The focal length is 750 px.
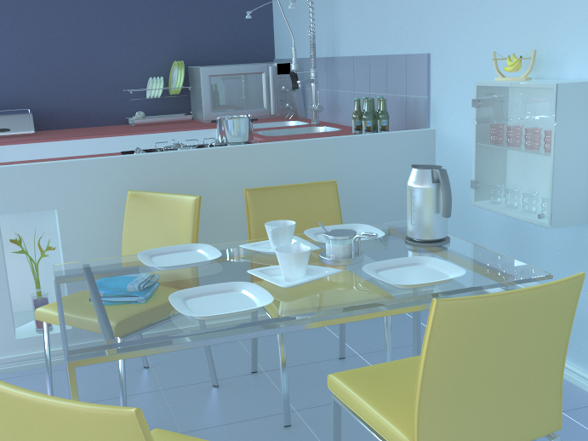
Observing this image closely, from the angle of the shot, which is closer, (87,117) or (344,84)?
(344,84)

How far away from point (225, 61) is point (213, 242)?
2.41m

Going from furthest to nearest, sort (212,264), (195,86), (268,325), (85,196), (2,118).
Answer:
1. (195,86)
2. (2,118)
3. (85,196)
4. (212,264)
5. (268,325)

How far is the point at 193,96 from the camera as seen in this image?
5.03 metres

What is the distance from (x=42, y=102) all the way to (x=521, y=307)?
407 centimetres

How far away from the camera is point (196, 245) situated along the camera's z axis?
7.40 ft

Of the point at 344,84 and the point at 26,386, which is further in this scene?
the point at 344,84

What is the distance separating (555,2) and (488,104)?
0.38m

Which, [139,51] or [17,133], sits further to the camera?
[139,51]

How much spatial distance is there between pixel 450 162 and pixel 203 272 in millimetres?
1569

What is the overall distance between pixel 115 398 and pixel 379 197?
4.65ft

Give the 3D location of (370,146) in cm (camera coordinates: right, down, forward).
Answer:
(33, -32, 325)

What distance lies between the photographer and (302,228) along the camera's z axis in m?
2.70

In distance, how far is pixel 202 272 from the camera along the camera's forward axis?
204cm

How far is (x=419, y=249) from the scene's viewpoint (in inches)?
85.1

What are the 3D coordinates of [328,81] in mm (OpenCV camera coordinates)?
(200, -799, 4401)

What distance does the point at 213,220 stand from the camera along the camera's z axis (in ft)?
10.1

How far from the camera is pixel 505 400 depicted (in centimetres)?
154

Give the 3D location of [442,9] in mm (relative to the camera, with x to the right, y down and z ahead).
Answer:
(612, -870, 3192)

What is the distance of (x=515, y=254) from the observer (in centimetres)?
288

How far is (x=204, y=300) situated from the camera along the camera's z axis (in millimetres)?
1774

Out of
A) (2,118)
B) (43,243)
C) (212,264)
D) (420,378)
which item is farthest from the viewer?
(2,118)

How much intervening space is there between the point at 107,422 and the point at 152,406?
5.30 feet
